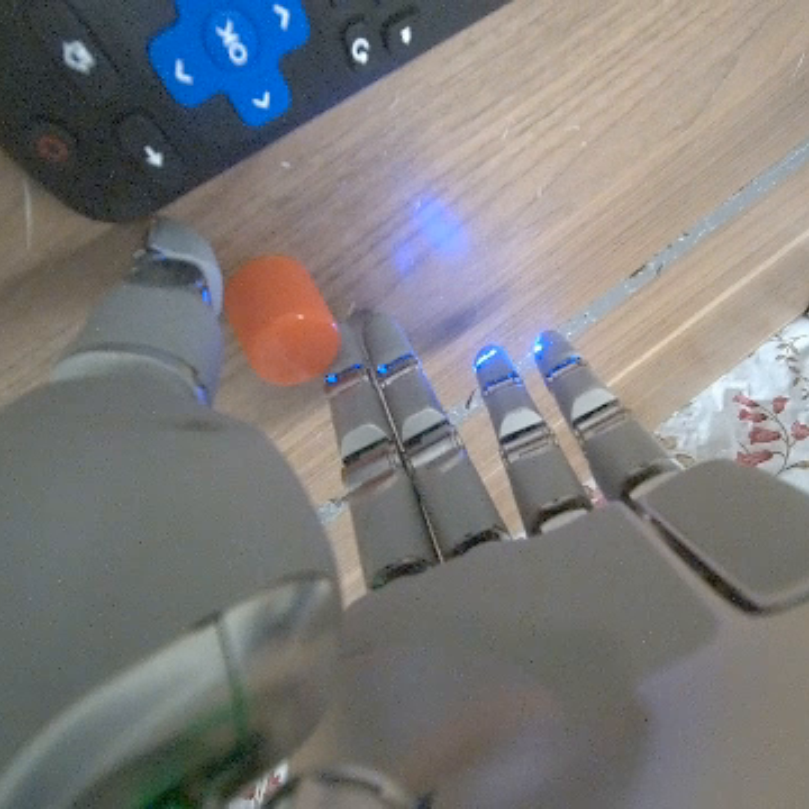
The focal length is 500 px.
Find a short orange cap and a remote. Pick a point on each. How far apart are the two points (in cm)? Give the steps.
Short orange cap: at (284, 320), depth ≈ 13.5 cm
Remote: at (189, 66), depth ≈ 8.9 cm
Difference across the image ≈ 3.4 cm
Depth difference = 13.5 - 8.9 = 4.6 cm
Total distance = sqrt(difference across the image^2 + depth difference^2) = sqrt(3.4^2 + 4.6^2) = 5.7 cm
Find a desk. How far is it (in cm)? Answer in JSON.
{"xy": [729, 156], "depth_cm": 23.9}
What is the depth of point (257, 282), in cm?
13.9
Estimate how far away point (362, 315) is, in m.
0.17
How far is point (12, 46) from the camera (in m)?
0.08
